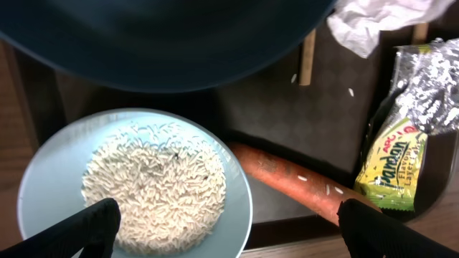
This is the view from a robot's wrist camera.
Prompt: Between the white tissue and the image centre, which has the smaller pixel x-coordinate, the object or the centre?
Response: the centre

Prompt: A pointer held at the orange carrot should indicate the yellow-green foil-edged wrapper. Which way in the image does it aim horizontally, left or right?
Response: right

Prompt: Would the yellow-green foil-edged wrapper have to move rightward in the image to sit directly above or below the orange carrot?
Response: no

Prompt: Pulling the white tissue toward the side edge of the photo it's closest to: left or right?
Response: right

